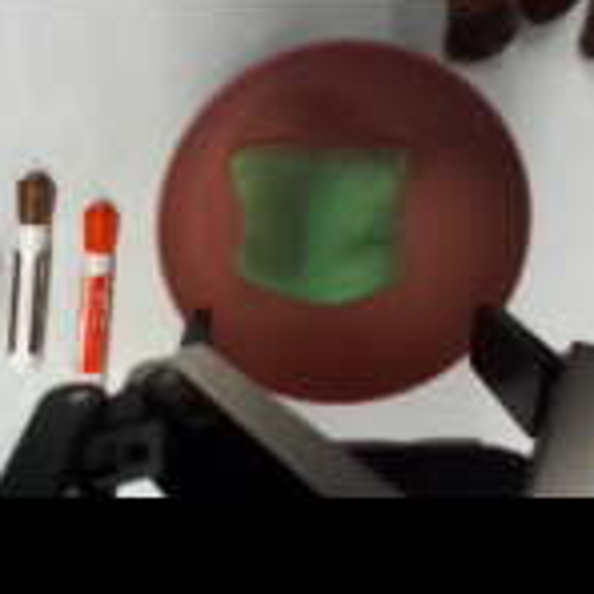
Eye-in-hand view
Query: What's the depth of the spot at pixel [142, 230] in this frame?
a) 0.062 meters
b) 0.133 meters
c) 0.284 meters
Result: c) 0.284 meters
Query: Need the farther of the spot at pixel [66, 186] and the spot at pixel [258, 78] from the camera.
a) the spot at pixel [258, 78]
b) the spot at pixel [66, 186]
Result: b) the spot at pixel [66, 186]
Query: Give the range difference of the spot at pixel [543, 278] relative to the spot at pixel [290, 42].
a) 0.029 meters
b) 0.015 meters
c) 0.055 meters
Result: c) 0.055 meters
